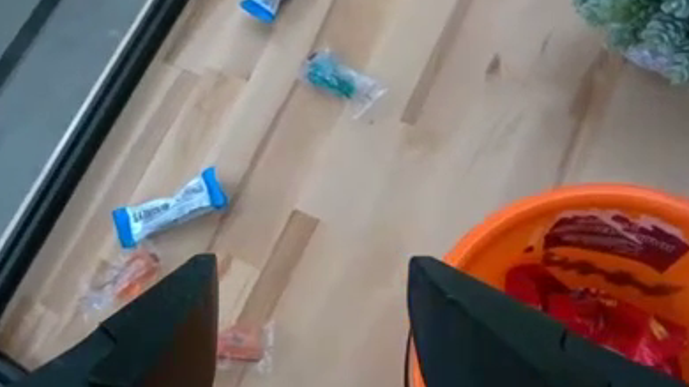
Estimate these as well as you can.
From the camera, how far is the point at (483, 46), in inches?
18.1 in.
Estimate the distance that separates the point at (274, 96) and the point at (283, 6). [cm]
8.9 cm.
